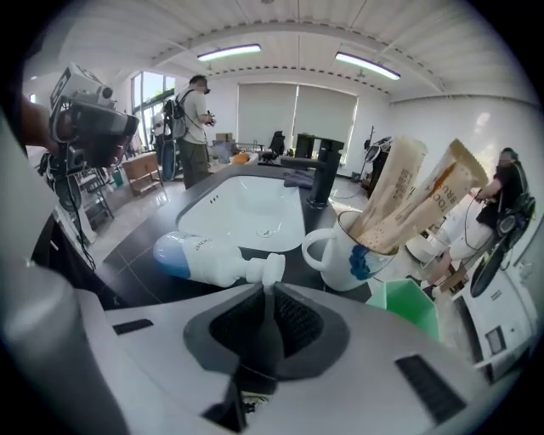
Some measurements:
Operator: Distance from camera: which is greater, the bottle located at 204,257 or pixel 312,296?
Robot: My answer is the bottle located at 204,257.
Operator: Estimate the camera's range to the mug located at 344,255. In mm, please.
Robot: Depth: 119 mm.
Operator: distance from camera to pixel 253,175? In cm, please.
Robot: The camera is 57.9 cm from pixel 253,175.
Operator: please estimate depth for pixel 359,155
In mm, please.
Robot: Approximately 3085 mm.
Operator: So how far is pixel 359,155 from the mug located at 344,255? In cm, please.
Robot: The distance is about 429.9 cm.
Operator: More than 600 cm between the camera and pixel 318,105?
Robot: no
